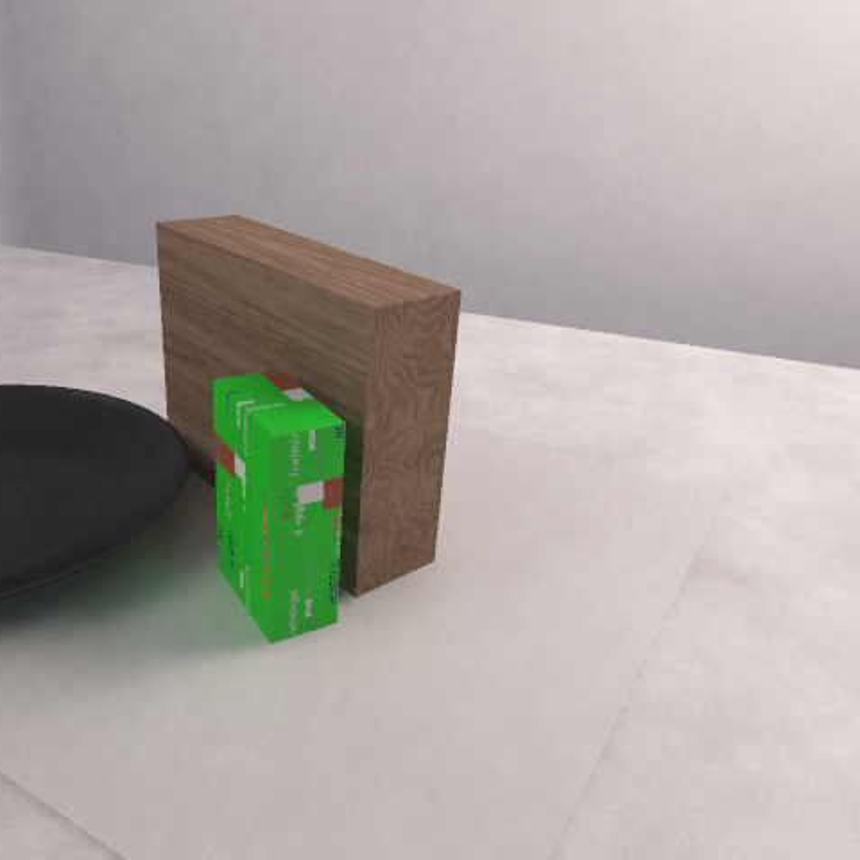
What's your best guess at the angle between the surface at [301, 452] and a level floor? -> around 90 degrees
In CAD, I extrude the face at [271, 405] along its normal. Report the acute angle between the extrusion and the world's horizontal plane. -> around 90 degrees
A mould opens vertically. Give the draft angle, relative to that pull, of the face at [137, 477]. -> around 68 degrees
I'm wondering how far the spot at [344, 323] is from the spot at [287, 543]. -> around 3.1 inches
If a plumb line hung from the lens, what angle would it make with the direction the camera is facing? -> around 65 degrees
